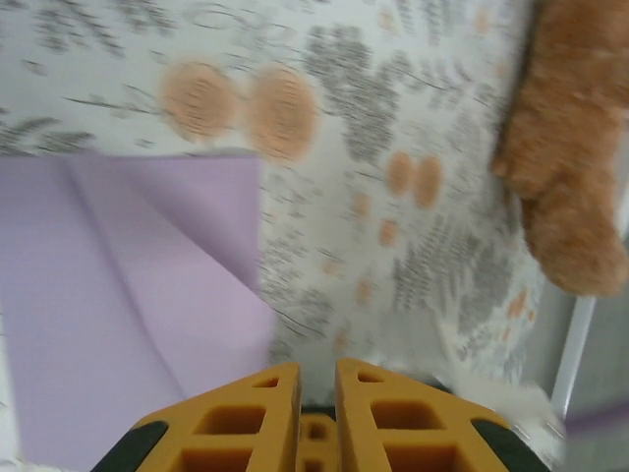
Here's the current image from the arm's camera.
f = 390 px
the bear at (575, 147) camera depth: 313 mm
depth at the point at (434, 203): 299 mm
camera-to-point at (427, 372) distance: 134 mm
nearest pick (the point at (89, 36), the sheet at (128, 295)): The point at (89, 36)
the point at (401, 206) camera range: 265 mm
